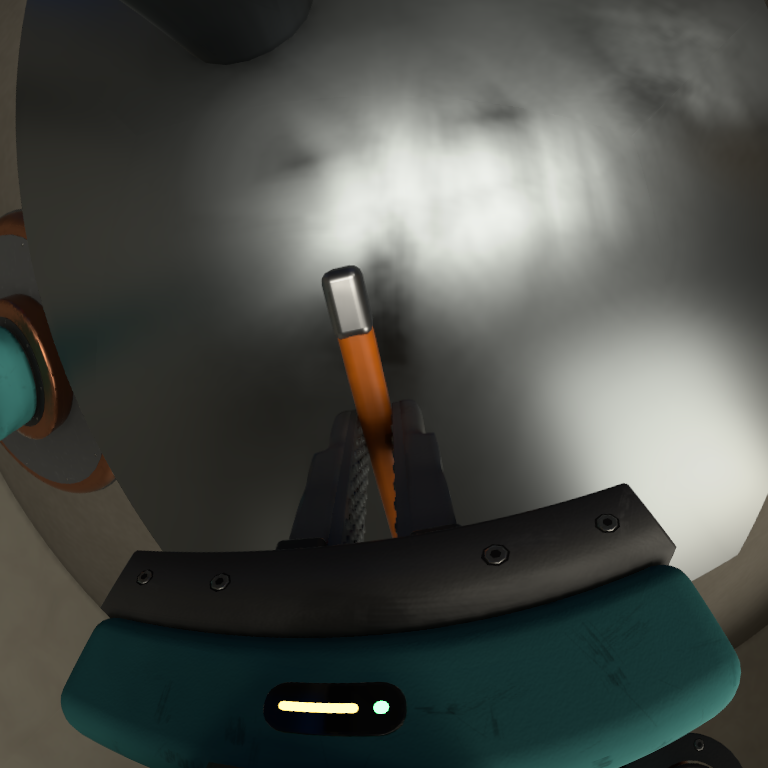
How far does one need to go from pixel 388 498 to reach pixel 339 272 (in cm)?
9.4

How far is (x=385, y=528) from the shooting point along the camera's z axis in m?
0.314

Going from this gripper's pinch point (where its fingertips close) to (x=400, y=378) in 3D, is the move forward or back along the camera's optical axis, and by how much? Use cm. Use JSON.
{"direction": "forward", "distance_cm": 10.6}

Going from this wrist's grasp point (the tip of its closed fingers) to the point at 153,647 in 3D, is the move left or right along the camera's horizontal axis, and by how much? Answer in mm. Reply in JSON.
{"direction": "left", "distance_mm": 38}

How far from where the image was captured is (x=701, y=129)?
170 mm

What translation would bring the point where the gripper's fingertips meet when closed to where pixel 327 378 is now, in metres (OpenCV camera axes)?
(-0.038, -0.021, 0.106)

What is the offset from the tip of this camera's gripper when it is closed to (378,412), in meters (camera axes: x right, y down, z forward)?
(0.000, -0.007, -0.016)

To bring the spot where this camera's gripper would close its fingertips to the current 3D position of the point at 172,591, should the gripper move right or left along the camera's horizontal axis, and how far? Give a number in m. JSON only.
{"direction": "left", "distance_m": 0.040}

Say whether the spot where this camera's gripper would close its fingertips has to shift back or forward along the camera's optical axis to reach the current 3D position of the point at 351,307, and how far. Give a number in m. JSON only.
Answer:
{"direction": "back", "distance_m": 0.032}

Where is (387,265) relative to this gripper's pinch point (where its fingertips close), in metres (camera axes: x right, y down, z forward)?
(0.004, -0.094, 0.076)

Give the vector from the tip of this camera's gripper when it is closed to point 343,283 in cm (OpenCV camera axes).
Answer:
(-1.2, -5.0, -3.5)

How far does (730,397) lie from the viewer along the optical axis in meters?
0.264

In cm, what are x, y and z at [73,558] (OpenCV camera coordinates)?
(-170.3, 95.7, 133.6)

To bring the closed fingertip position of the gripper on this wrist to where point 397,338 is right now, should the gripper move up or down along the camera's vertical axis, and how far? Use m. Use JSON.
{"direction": "up", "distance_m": 0.048}

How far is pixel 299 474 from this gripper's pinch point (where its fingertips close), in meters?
0.165

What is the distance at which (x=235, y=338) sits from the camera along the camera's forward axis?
24.6 cm

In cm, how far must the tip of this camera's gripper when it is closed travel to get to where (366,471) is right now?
2.4

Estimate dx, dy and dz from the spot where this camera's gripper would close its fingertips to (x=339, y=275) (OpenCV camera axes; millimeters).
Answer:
(-13, -53, -36)
